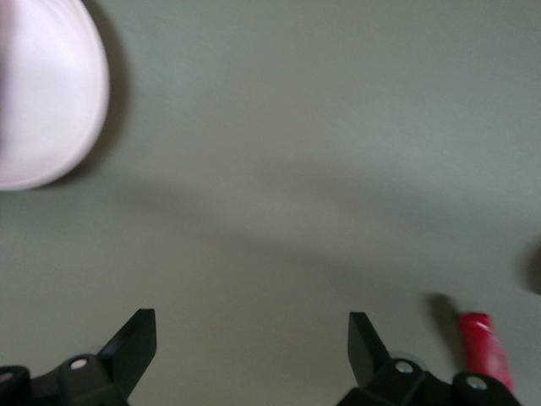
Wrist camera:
### To put the pink plate near (53, 61) dead centre, is aiming the camera a bit more to the right the correct fix? Answer in JSON.
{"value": "no"}

### To set a cup down as far from the red chili pepper near (485, 354) as possible, which side of the image should it go on, right or left? Answer in JSON.
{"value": "left"}

